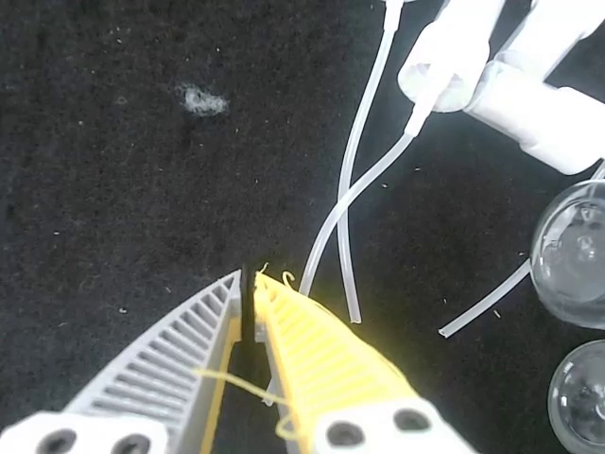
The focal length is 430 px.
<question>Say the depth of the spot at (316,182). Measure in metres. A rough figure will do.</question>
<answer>0.15 metres from the camera.</answer>
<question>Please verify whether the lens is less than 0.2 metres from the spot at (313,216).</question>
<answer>Yes.</answer>
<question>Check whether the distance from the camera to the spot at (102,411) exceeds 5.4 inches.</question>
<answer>No.</answer>
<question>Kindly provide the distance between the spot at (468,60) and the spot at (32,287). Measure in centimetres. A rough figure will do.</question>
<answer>Somewhere around 16 centimetres.</answer>
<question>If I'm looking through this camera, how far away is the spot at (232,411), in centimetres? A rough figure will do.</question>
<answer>14 centimetres.</answer>
